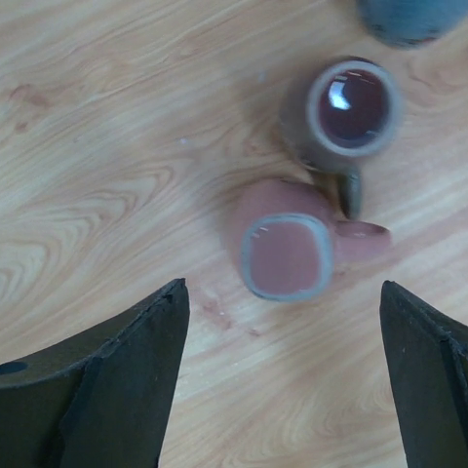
Q: If the blue mug seen at x=408, y=23 were pushed directly toward the centre of the photo, which way would it move in the image, right or left?
A: left
Q: In a mirror-image copy of the picture, is the pink mug seen at x=290, y=243 farther right than the blue mug seen at x=408, y=23?
A: yes
Q: If your eyes travel up the frame, which of the pink mug seen at x=290, y=243 or the blue mug seen at x=408, y=23 is the final one they meet?
A: the blue mug
